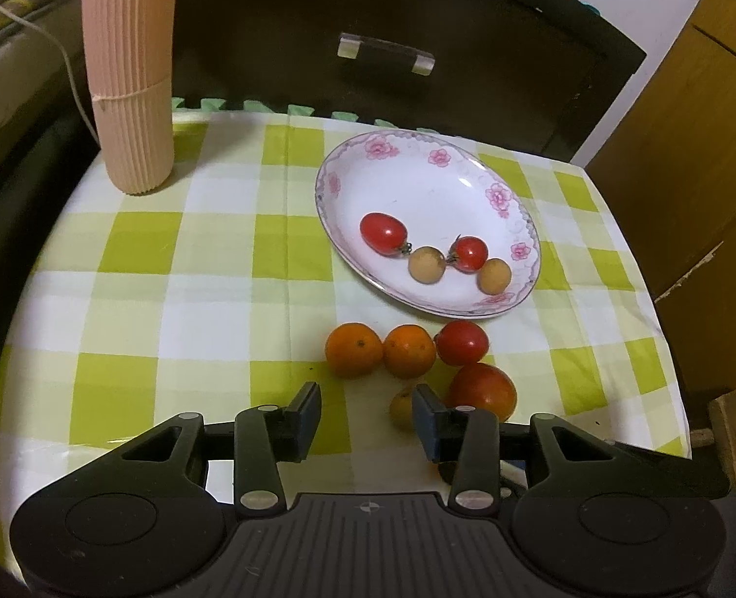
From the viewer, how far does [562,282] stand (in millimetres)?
306

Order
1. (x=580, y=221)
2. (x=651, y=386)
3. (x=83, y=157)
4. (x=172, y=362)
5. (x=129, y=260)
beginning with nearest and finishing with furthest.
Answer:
(x=172, y=362)
(x=129, y=260)
(x=83, y=157)
(x=651, y=386)
(x=580, y=221)

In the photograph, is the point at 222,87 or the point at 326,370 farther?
the point at 222,87

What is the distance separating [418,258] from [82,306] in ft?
0.73

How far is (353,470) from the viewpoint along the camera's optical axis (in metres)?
0.18

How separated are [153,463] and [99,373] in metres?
0.15

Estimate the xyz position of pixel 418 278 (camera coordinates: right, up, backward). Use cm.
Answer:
(3.4, 1.4, -24.5)

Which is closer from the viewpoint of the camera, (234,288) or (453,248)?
(234,288)

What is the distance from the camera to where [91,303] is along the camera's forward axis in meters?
0.18

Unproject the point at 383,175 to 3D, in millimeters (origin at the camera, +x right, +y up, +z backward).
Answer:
(13, 102, -292)

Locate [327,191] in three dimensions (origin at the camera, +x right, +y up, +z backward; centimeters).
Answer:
(-2.8, 7.5, -24.5)

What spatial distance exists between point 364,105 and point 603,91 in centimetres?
27.7

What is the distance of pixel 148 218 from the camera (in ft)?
0.74

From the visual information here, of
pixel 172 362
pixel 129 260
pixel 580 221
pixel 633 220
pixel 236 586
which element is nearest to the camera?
pixel 236 586

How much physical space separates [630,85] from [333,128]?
0.85 metres

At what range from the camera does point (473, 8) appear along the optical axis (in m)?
0.24

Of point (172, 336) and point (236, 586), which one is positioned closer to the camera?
point (236, 586)

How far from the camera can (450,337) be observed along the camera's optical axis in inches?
8.73

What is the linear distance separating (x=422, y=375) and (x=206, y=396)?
13.1 centimetres

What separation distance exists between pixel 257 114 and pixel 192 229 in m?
0.15

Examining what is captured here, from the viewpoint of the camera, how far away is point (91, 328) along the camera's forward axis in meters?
0.17

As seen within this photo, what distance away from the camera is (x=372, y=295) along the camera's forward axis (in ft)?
0.81

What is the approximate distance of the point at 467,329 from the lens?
219 mm
